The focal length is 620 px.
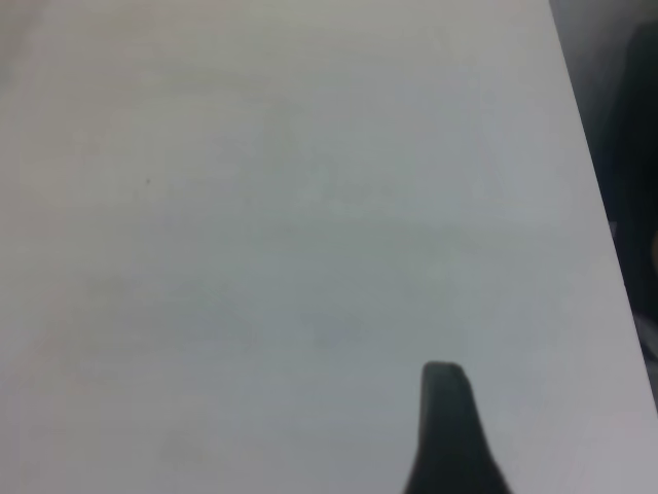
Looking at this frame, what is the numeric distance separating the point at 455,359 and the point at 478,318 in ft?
0.130

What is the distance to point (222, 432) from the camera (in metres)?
0.429

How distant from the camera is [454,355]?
466 mm

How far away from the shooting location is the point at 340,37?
2.068 feet

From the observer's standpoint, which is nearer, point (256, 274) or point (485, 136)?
point (256, 274)

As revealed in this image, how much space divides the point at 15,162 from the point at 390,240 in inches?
12.61

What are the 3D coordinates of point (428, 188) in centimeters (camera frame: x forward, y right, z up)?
(54.1, 9.1, 5.5)

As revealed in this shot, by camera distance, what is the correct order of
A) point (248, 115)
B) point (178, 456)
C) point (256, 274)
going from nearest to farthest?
point (178, 456), point (256, 274), point (248, 115)

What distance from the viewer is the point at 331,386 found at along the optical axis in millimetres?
450

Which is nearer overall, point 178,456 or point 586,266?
point 178,456

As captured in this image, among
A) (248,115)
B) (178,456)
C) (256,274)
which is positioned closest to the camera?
(178,456)

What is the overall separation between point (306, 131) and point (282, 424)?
0.870 ft

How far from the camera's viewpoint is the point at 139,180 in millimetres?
530

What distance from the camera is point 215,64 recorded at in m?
0.602

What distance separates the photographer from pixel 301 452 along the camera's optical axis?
16.76 inches

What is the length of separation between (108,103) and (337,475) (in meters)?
0.379

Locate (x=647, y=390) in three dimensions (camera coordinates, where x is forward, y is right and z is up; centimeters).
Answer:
(45.7, 23.4, -10.0)

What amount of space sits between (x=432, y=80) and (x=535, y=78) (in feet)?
0.334

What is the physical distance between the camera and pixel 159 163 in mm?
540

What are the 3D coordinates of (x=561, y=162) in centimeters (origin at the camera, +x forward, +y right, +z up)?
(56.3, 21.3, 8.1)

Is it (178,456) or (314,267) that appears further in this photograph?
(314,267)

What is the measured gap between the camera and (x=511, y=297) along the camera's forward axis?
491 millimetres

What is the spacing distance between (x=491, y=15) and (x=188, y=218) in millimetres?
390
